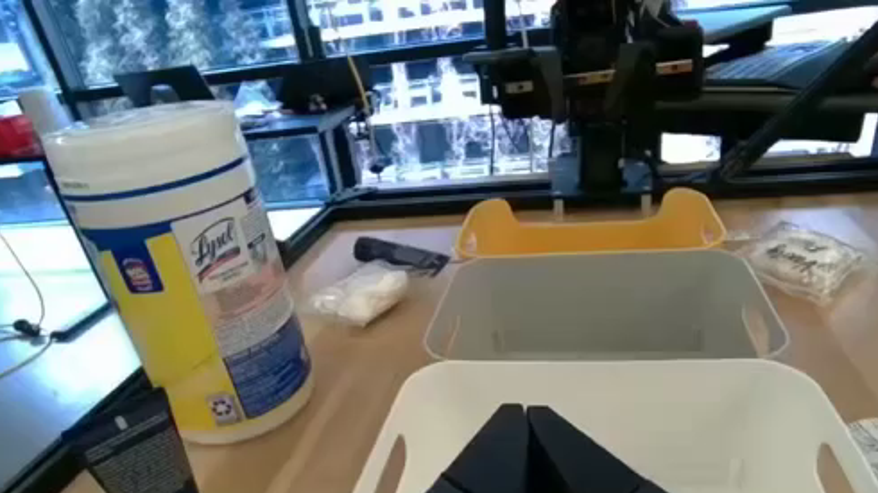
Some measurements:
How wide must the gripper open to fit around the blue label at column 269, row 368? Looks like 59 mm.
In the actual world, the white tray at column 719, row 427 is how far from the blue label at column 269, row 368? It comes to 282 mm.
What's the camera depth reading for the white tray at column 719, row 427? 289 mm or so.
